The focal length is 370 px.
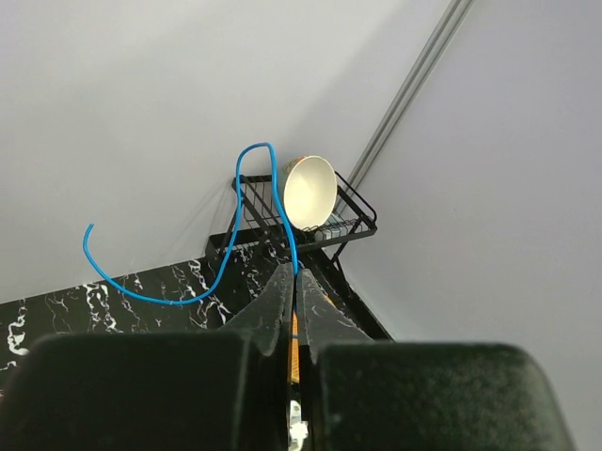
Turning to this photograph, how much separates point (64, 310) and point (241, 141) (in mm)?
452

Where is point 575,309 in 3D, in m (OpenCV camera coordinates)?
(0.510, 0.151, 0.678)

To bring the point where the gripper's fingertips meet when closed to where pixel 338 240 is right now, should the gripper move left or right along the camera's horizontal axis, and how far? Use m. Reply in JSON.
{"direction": "right", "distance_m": 0.074}

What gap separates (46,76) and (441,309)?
86.9 centimetres

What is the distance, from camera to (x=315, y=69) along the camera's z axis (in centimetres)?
65.9

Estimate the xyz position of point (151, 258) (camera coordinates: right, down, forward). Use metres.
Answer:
(-0.322, 0.064, 0.782)

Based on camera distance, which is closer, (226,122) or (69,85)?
(69,85)

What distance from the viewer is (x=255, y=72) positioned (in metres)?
0.592

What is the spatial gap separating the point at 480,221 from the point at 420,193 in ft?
0.497

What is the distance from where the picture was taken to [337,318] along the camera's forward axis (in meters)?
0.094

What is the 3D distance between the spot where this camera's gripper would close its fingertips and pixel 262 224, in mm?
540

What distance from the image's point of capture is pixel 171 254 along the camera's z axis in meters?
0.809

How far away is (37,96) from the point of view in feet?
1.431

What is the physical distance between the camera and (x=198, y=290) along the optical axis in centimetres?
81.4

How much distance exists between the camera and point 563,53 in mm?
628

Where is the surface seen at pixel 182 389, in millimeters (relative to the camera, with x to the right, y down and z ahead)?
(-13, 17, 39)

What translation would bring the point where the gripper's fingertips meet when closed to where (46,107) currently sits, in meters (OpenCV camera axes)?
(-0.316, -0.170, 0.302)

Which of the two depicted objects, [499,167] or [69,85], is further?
[499,167]

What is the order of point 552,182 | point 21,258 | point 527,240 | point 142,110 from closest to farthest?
point 142,110, point 21,258, point 552,182, point 527,240

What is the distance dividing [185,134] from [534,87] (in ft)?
2.074

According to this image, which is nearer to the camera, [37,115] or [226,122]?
[37,115]

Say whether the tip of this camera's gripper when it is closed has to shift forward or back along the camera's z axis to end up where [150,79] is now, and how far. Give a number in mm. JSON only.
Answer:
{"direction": "forward", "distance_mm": 352}

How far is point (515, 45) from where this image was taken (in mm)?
678

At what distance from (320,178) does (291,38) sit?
28.3 centimetres

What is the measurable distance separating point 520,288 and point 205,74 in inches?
28.23

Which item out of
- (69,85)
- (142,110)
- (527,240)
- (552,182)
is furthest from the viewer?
(527,240)

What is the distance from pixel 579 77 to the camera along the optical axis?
0.618 m
